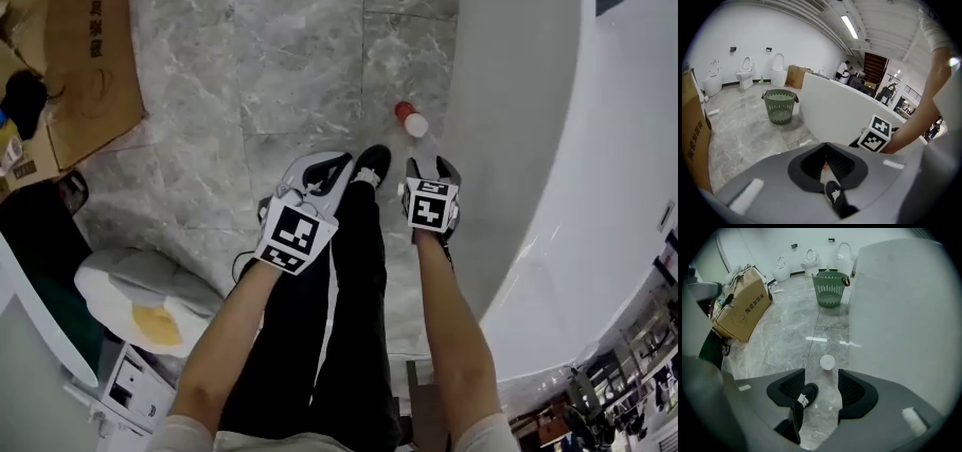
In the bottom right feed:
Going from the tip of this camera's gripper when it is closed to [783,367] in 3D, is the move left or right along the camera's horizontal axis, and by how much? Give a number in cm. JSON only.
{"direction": "left", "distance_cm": 27.9}

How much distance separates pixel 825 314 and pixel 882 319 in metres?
0.532

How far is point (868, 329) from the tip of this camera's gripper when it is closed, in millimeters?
246

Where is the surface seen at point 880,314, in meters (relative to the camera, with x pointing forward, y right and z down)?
(0.159, 0.178, -0.070)

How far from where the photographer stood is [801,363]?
1.404 ft

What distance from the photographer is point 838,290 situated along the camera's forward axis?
510mm

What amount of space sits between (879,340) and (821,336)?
1.328 feet

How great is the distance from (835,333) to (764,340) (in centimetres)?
68.9

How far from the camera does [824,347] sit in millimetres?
477

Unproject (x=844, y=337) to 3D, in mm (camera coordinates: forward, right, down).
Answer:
(505, 175, 0)

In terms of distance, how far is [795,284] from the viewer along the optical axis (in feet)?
3.746

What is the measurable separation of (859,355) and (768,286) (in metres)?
2.610

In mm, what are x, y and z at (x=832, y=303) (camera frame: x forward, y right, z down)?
(637, 103, -348)

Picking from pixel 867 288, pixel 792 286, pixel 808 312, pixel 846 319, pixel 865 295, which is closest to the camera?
pixel 867 288

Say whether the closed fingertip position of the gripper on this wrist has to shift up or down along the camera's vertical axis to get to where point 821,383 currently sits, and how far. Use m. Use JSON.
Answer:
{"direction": "down", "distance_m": 0.237}

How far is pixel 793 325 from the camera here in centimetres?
58.9

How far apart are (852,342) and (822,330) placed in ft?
0.827

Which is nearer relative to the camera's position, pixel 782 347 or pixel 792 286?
pixel 782 347

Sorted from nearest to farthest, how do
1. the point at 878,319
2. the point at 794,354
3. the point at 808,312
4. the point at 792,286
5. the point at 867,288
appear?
1. the point at 878,319
2. the point at 867,288
3. the point at 794,354
4. the point at 808,312
5. the point at 792,286

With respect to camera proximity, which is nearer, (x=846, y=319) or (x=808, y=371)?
(x=808, y=371)

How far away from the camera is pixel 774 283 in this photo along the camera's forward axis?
1.341 meters

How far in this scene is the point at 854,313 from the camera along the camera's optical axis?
16.57 inches

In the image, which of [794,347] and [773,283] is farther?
[773,283]

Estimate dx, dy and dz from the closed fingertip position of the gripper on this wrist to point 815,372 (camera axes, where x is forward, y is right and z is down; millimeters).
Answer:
(294, -39, 171)

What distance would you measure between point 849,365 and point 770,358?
1.973 feet

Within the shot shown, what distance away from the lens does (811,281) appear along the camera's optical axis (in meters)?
1.134

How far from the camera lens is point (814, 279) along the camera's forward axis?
0.465 metres
